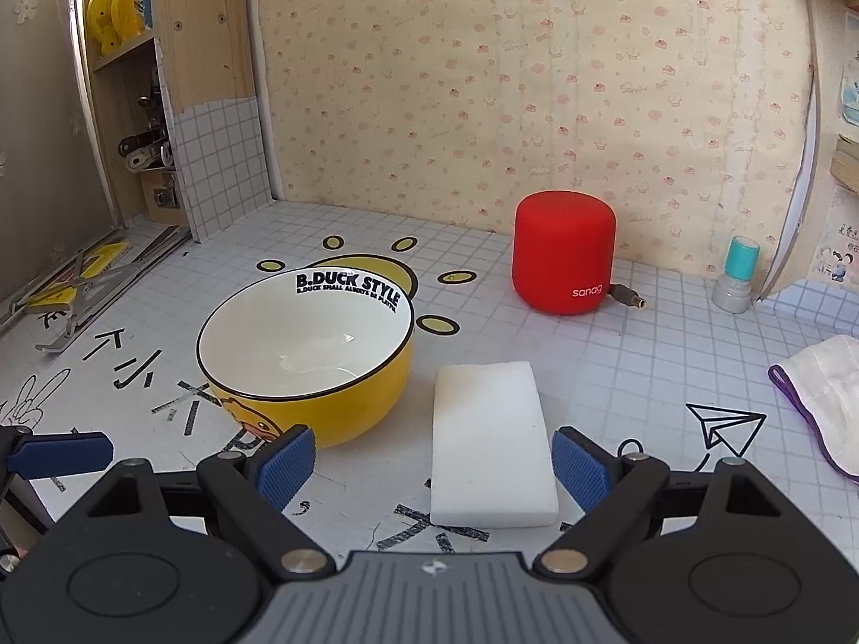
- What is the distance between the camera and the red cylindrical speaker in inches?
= 11.5
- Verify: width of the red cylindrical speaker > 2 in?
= yes
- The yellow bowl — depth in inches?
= 10.4
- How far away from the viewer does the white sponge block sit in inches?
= 8.0
